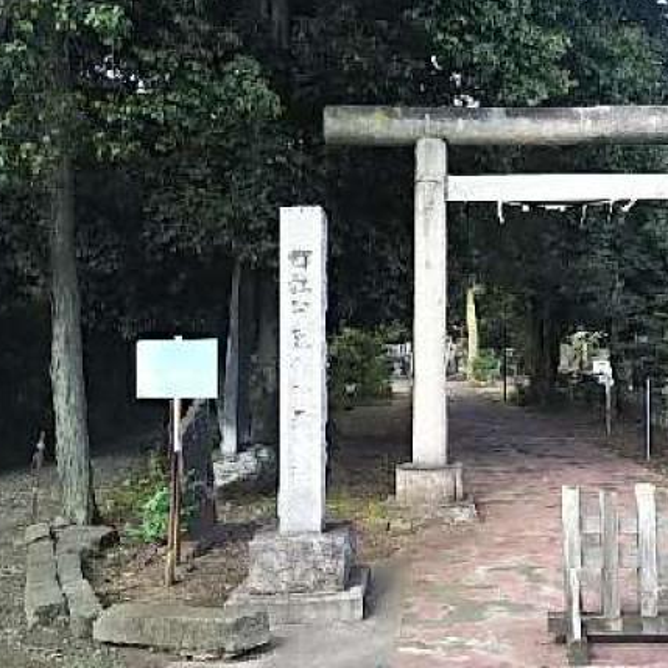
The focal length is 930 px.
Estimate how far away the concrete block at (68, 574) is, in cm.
754.3
